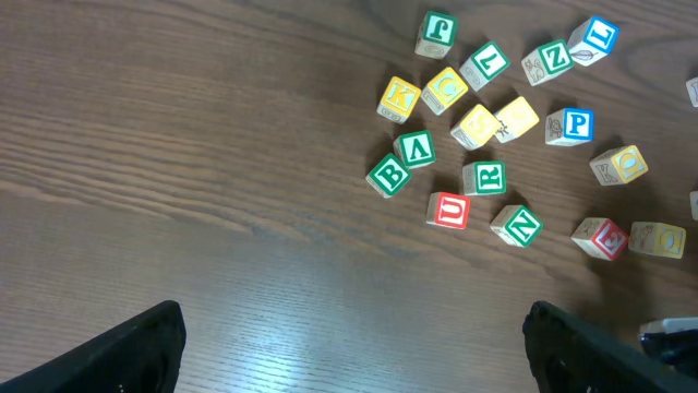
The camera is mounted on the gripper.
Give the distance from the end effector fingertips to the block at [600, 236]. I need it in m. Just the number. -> 0.338
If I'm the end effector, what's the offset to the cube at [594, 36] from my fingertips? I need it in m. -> right by 0.240 / up by 0.062 / forward by 0.311
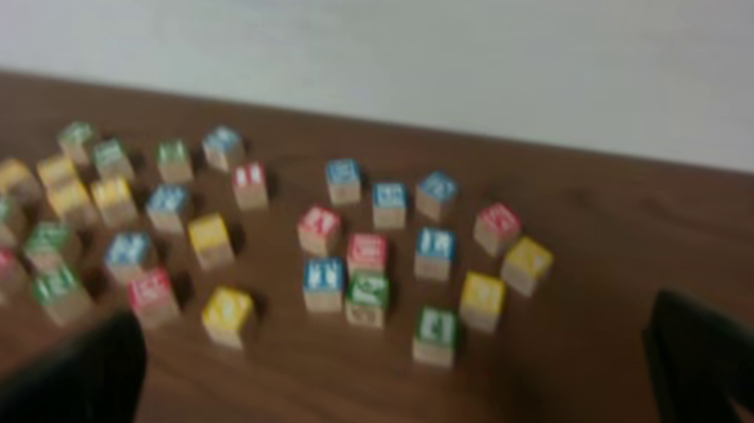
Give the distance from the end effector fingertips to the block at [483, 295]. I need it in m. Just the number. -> 0.321
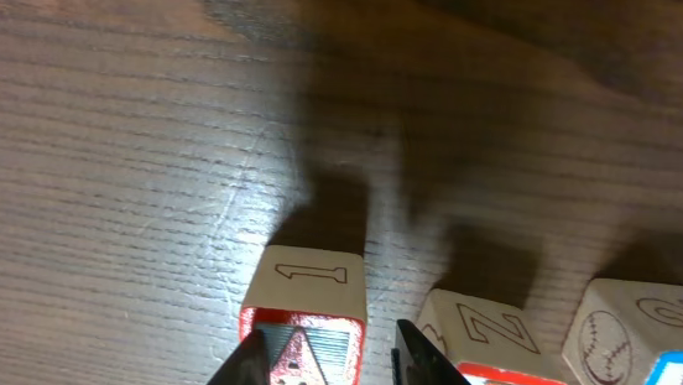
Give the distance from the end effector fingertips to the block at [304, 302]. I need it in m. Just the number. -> 0.014
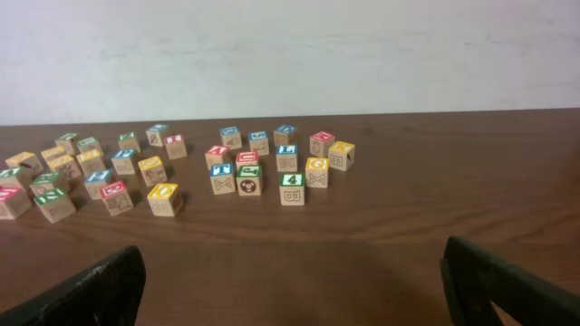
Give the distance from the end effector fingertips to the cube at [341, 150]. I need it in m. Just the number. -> 0.344
